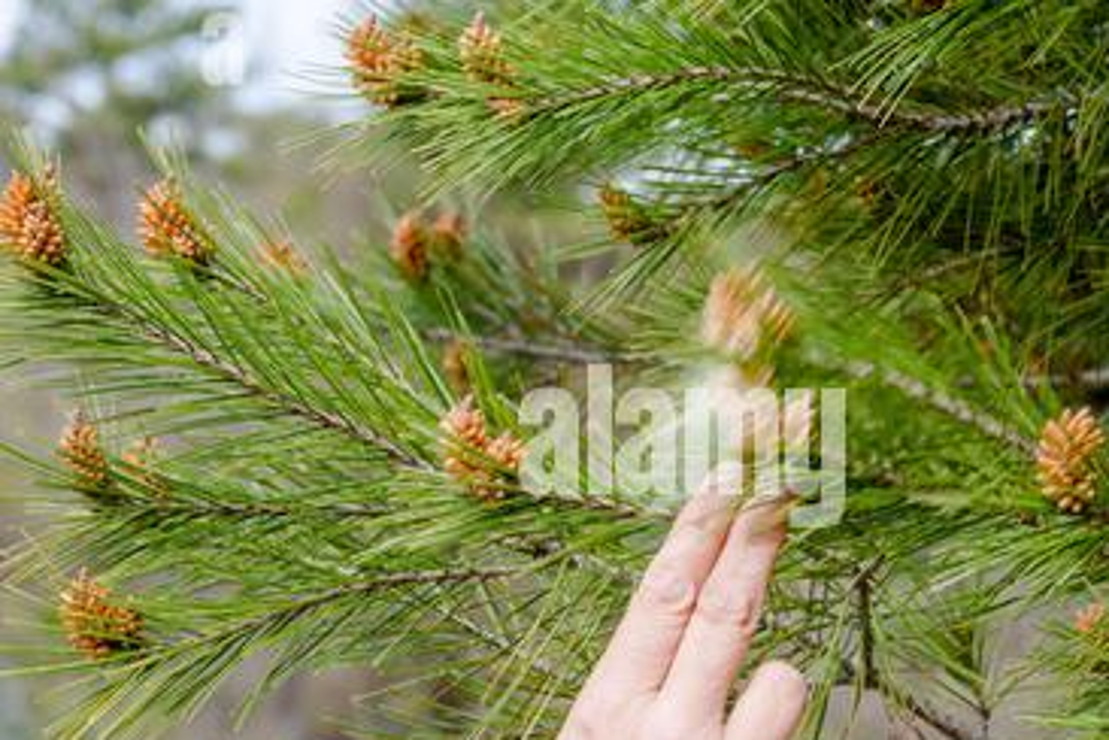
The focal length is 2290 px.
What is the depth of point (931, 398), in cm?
67.2
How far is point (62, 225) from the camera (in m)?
0.859
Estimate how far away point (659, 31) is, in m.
0.910
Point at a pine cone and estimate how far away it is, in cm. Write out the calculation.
Location: (1071, 459)
Edge pixels: (1065, 511), (1074, 410)
Span in pixels = √((1074 - 1065)² + (511 - 410)²) = 101 px
Actual span ≈ 3.1 cm
Distance from the camera = focal length × actual span / span in pixels = 2290 × 3.1 / 101 = 70.3 cm
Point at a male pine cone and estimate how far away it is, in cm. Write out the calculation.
Location: (489, 65)
Edge pixels: (474, 16), (510, 116)
Span in pixels = √((510 - 474)² + (116 - 16)²) = 106 px
Actual span ≈ 4.3 cm
Distance from the camera = focal length × actual span / span in pixels = 2290 × 4.3 / 106 = 92.9 cm
